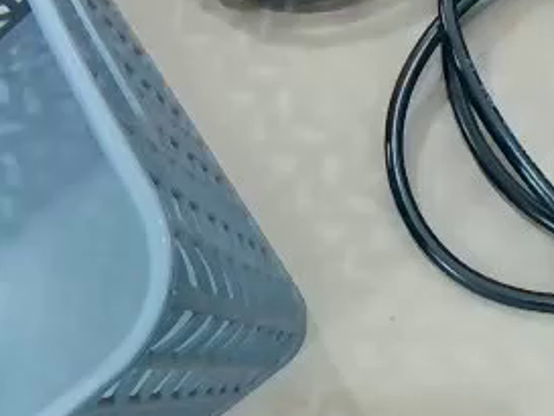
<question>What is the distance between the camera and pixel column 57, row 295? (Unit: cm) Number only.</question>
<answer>27.9</answer>
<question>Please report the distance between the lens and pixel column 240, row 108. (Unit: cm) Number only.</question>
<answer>27.7</answer>
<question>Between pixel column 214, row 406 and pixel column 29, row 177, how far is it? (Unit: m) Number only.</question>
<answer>0.131</answer>
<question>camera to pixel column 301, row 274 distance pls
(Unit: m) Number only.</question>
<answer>0.254</answer>
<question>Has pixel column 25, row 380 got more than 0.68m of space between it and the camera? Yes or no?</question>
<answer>no</answer>
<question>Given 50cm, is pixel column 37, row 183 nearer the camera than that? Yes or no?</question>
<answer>yes</answer>
